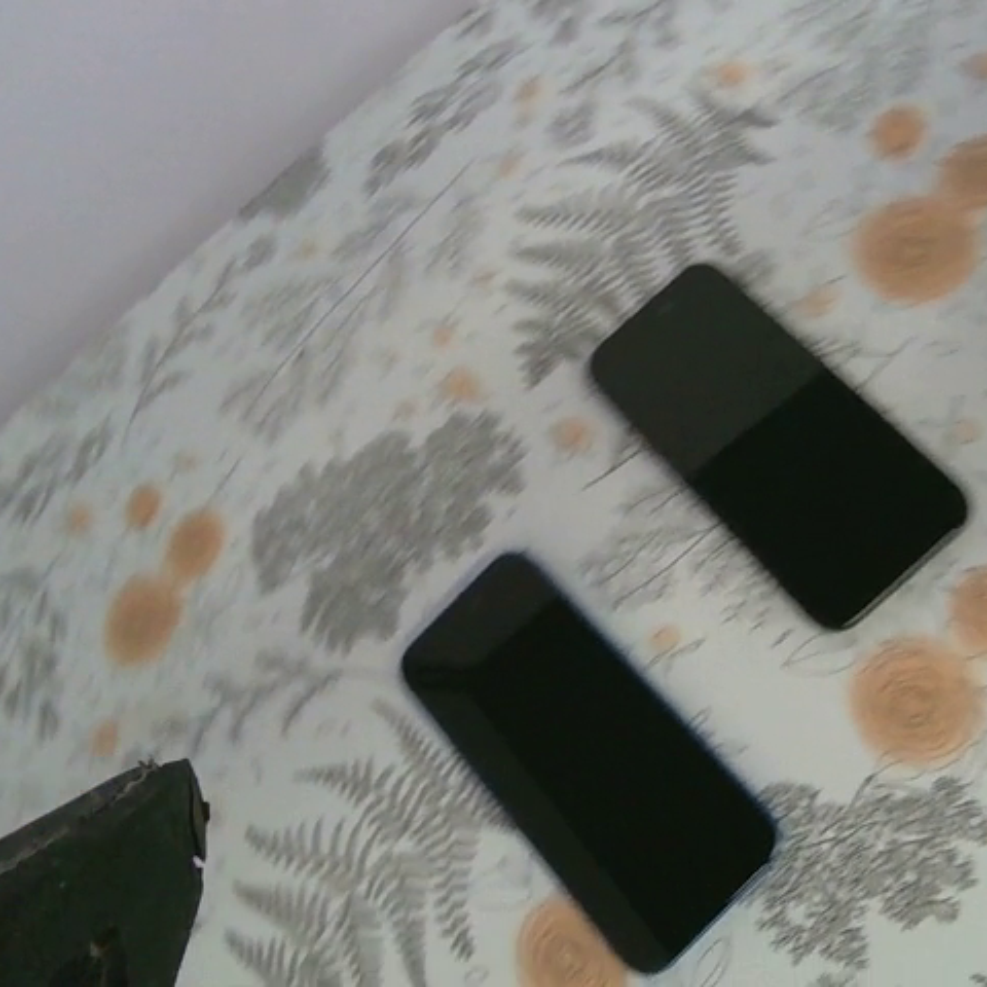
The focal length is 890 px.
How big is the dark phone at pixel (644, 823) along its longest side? 0.146 m.
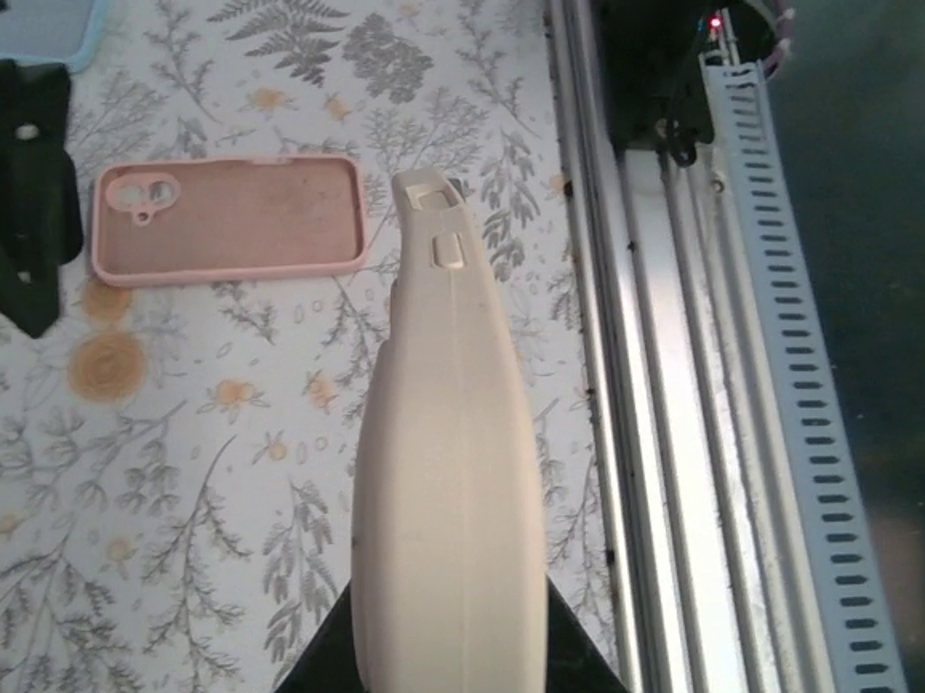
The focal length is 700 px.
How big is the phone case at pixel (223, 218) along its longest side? 0.156 m.
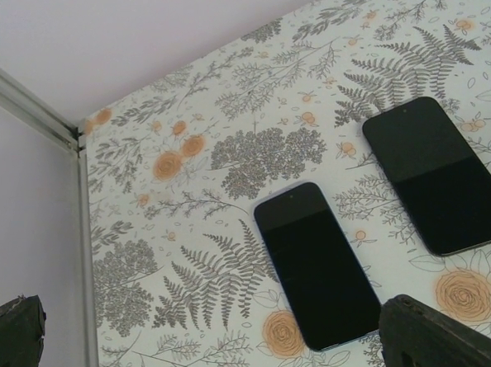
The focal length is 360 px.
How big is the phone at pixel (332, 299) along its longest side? 0.145 m.
